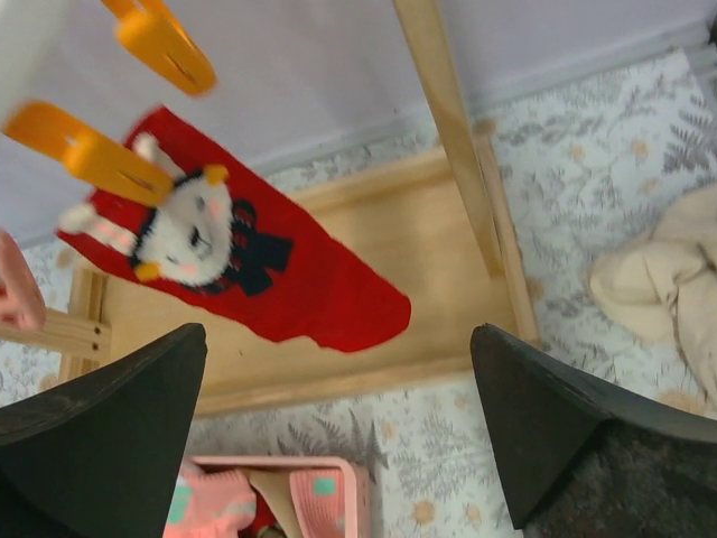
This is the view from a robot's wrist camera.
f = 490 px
Does the orange clip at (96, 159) fall inside the left half of the frame? Yes
If a point cloud filter discards everything nearer than a cutoff distance, which of the orange clip or the red sock at (278, 279) could survive while the other is cut? The red sock
If the red sock at (278, 279) were put where the orange clip is and the orange clip where the red sock at (278, 279) is, would the orange clip be moving away from the camera? Yes
Coming at the orange clip from the side opposite the gripper: is that from the left or right in the image? Left
